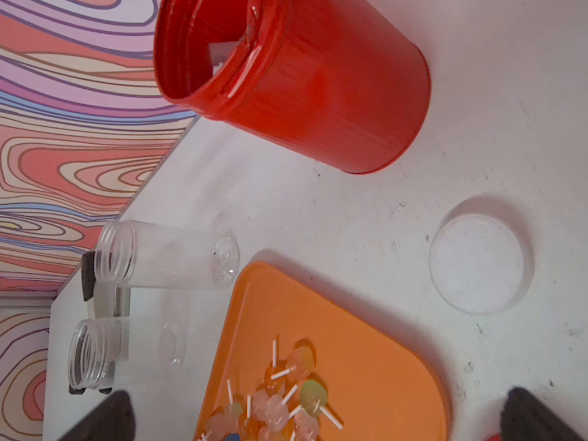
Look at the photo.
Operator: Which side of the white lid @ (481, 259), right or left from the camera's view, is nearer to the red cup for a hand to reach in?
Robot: left
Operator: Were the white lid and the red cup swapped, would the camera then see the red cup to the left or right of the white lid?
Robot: right
